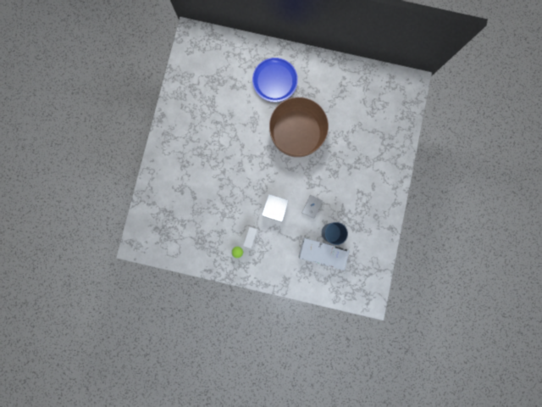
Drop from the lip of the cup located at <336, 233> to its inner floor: 3 inches
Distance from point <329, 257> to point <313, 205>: 7 inches
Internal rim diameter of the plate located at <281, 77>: 6 inches
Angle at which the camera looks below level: 86 deg
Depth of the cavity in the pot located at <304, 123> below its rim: 3 inches
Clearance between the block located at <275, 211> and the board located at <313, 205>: 2 inches
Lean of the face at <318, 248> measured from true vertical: 90 deg
